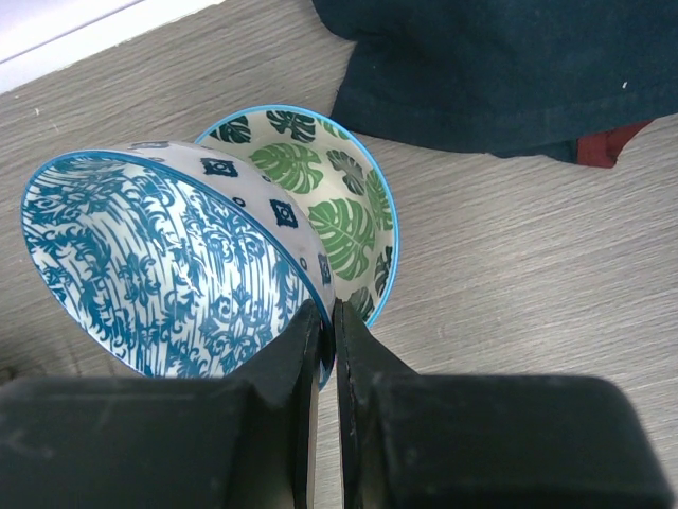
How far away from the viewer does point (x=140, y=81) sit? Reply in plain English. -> Point (x=140, y=81) appears at a camera distance of 0.280 m.
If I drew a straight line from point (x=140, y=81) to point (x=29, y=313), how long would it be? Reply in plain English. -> Point (x=29, y=313) lies at a distance from point (x=140, y=81) of about 0.193 m.
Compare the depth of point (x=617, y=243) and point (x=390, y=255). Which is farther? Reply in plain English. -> Between point (x=617, y=243) and point (x=390, y=255), the more distant from the lens is point (x=617, y=243).
